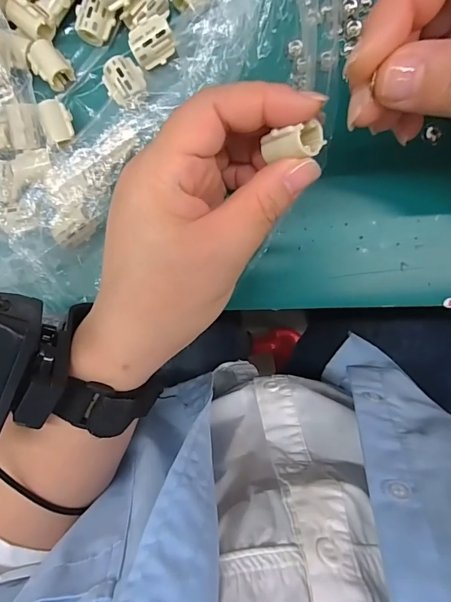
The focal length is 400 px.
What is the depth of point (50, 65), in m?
0.203
